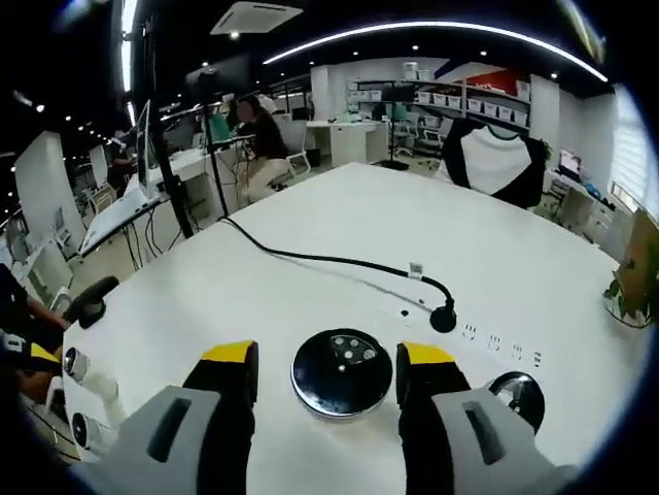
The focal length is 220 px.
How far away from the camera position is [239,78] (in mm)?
1228

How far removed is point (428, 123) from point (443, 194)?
13.904 feet

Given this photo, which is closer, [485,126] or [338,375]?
[338,375]

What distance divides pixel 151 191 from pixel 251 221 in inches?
10.97

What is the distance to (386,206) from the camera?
0.513 meters

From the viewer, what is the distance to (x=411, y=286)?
0.297 m

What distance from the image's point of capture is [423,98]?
11.100 ft

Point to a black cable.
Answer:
(330, 259)

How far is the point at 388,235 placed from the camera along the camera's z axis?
1.340ft

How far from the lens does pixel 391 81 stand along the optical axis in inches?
140.88

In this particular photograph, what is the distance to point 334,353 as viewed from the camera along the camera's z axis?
0.341 feet

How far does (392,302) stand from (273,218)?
34.2cm

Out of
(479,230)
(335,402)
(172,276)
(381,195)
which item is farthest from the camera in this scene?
(381,195)

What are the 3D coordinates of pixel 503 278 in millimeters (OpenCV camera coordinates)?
(306, 55, 282)

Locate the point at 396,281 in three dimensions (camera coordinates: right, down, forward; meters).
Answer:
(0.105, 0.050, 0.309)

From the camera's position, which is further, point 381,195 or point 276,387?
point 381,195

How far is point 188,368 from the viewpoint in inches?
7.87

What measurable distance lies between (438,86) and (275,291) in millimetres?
4889
